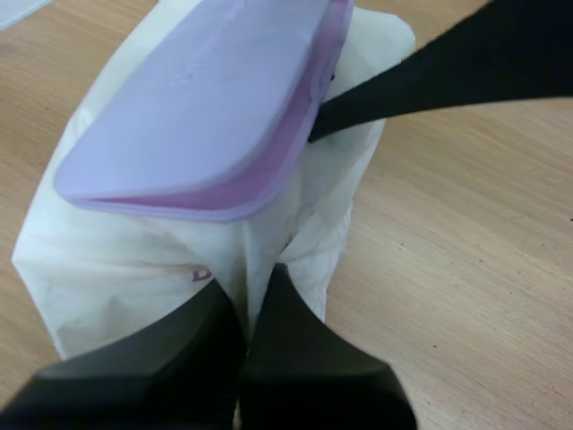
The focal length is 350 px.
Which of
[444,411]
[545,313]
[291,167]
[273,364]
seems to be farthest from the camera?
[545,313]

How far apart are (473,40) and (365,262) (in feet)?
0.414

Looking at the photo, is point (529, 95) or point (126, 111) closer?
point (529, 95)

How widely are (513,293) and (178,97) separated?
183 millimetres

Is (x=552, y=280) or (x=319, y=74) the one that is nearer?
(x=319, y=74)

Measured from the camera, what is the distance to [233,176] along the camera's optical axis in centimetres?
9.0

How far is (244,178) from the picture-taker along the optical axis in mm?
92

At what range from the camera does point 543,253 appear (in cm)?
19.2

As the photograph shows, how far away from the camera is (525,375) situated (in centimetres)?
16.0

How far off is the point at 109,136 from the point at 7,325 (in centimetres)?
10.1

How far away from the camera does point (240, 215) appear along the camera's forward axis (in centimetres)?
8.9

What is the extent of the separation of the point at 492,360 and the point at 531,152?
0.140 metres

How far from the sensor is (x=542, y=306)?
0.177 meters

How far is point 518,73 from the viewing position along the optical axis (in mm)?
64

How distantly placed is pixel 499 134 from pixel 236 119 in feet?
0.660

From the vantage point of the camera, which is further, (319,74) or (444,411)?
(444,411)

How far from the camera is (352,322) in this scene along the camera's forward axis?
0.162m

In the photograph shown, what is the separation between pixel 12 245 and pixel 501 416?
0.231 m

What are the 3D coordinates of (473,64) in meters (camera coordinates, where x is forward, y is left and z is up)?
(0.067, -0.035, 0.029)

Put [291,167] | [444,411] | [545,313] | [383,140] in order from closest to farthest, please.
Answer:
[291,167] → [444,411] → [545,313] → [383,140]

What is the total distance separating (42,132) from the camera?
0.186 metres

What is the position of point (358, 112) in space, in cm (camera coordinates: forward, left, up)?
(9.1, -1.7, 2.6)

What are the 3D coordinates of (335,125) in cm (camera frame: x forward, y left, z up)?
(10.4, -1.3, 2.6)
